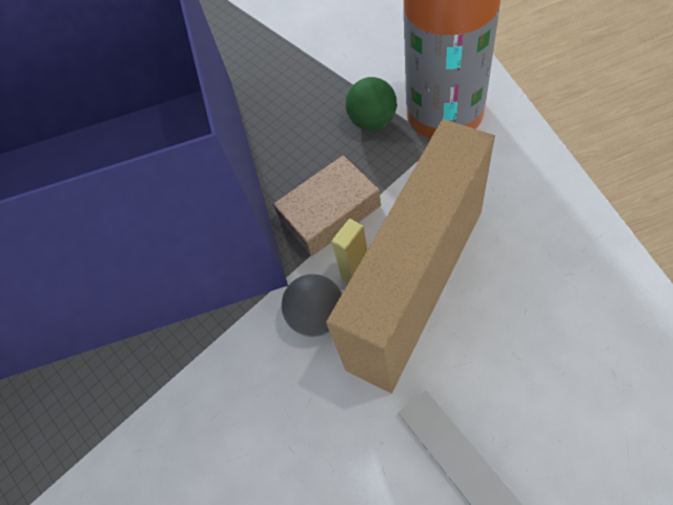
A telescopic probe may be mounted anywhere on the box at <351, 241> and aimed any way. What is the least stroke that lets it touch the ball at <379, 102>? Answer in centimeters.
roughly 11 centimeters

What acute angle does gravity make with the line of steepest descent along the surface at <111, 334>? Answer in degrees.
roughly 0 deg

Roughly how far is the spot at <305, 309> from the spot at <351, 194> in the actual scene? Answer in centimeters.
roughly 10 centimeters

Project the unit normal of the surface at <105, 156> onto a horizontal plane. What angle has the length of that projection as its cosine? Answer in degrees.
roughly 90 deg

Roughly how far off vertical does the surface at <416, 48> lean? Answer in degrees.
roughly 0 deg

